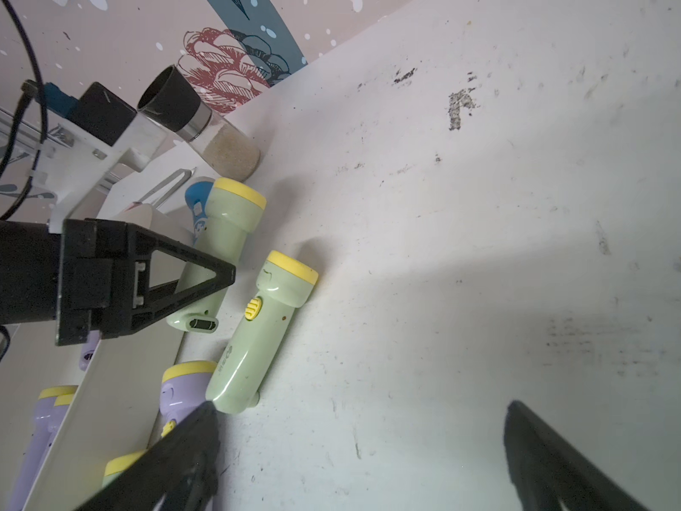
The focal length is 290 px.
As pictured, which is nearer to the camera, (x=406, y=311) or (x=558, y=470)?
(x=558, y=470)

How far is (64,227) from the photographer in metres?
0.169

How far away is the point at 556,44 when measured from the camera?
22.6 centimetres

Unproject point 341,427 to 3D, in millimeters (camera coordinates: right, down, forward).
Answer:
(2, 111, 199)

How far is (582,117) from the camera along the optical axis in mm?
191

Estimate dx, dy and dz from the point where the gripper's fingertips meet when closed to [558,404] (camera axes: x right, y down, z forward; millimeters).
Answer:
(106, 22, 46)

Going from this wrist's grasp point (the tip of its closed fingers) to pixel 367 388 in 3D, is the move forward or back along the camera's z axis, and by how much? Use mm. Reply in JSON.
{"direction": "forward", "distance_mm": 105}

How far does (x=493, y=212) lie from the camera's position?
0.200 meters

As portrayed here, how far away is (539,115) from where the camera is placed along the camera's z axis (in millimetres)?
210

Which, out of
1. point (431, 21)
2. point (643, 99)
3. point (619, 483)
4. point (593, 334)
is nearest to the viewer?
point (619, 483)

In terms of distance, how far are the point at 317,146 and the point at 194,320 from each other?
0.736 ft

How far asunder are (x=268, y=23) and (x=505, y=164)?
43.9 centimetres

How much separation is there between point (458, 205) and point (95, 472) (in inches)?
14.01

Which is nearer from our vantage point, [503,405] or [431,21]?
[503,405]

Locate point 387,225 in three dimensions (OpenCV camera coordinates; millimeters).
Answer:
(42, -25, 246)

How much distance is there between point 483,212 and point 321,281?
0.473 ft

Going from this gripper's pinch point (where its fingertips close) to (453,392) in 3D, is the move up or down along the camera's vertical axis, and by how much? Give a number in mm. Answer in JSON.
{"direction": "down", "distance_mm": 28}

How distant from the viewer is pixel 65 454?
237 millimetres

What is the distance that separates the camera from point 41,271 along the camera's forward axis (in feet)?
0.582

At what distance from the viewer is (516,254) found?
180 millimetres

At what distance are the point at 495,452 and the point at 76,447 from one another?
0.307 meters

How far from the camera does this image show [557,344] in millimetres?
151

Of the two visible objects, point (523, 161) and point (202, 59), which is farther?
point (202, 59)

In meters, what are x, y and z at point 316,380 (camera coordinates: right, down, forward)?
(-0.018, 0.089, 0.224)

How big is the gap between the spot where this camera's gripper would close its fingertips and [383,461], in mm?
108

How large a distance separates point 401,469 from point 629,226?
188mm

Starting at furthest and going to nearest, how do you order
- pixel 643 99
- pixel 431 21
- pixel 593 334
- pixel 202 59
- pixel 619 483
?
pixel 202 59 > pixel 431 21 > pixel 643 99 > pixel 593 334 > pixel 619 483
